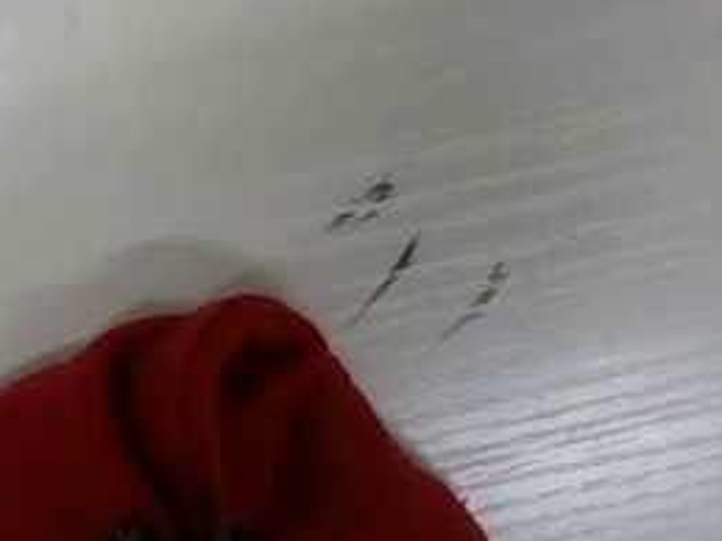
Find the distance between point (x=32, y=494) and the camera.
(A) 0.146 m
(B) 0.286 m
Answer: (A)
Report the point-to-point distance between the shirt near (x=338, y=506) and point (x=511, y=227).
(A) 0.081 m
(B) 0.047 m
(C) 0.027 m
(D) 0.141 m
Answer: (B)
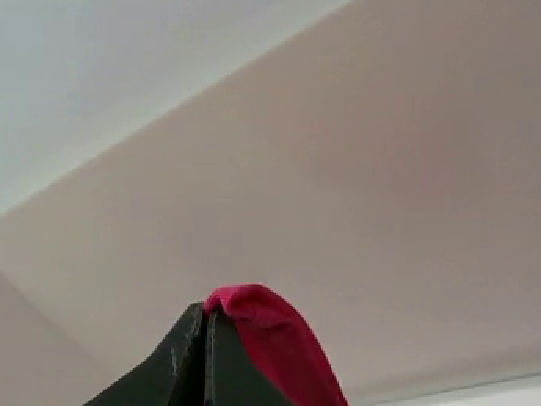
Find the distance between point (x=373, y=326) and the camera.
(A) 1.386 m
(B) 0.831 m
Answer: (B)
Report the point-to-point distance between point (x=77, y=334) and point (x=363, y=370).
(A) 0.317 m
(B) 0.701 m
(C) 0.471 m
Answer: (C)
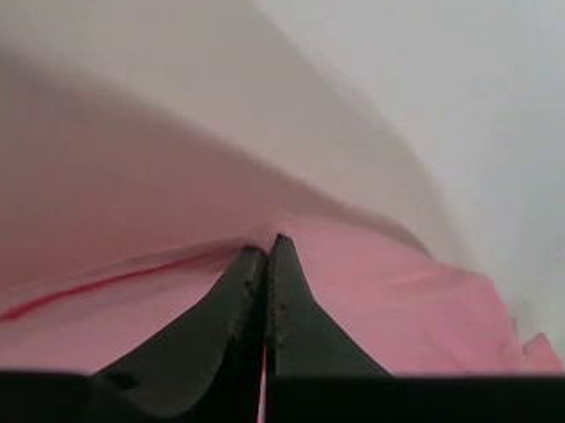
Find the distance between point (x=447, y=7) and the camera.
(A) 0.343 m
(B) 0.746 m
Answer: (A)
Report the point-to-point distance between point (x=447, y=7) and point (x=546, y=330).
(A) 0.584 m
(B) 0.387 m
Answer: (B)
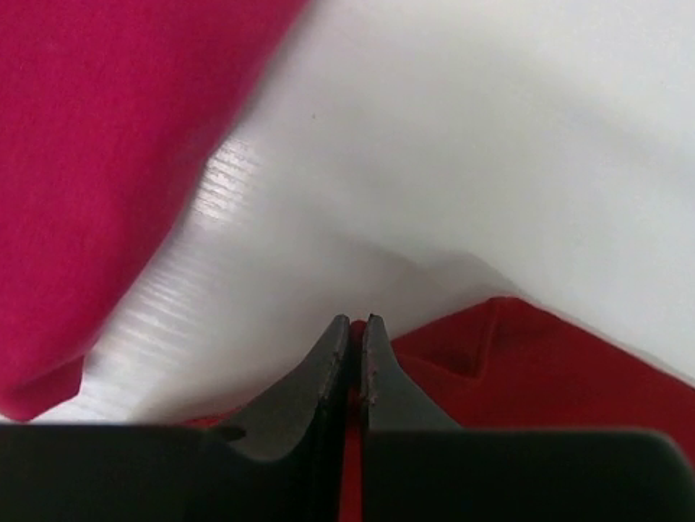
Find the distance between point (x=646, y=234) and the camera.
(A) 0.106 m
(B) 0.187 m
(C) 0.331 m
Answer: (B)
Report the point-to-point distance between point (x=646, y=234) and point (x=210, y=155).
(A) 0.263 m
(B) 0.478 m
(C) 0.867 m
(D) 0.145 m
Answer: (D)
